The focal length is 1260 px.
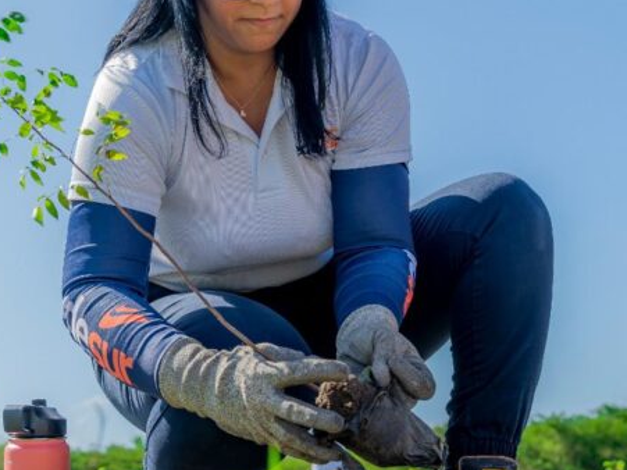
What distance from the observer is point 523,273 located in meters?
3.33

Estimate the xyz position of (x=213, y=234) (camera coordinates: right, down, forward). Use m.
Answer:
(-0.27, 0.00, 3.43)

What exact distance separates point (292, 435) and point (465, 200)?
1.01 metres

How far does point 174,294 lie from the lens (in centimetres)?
349

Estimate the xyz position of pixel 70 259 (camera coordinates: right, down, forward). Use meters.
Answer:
(-0.63, 0.06, 3.26)

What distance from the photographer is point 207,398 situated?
286cm

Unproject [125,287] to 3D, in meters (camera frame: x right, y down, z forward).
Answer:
(-0.47, 0.13, 3.19)

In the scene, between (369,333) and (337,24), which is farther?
(337,24)

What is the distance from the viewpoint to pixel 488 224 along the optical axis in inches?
133

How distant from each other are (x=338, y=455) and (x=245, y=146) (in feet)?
3.24

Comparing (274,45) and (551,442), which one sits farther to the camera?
(551,442)

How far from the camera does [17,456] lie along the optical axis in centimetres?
344

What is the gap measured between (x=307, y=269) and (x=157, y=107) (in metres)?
0.64

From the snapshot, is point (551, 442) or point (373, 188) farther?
point (551, 442)

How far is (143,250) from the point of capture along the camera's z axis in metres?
3.28

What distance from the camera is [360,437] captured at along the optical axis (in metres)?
2.90

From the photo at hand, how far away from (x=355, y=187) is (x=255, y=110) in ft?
1.15

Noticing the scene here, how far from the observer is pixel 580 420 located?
8923 millimetres

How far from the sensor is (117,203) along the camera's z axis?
121 inches

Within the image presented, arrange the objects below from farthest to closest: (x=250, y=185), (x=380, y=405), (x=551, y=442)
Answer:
(x=551, y=442) → (x=250, y=185) → (x=380, y=405)

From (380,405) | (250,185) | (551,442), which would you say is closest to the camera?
(380,405)

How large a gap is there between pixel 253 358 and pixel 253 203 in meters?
0.69

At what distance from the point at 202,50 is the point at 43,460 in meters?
1.19
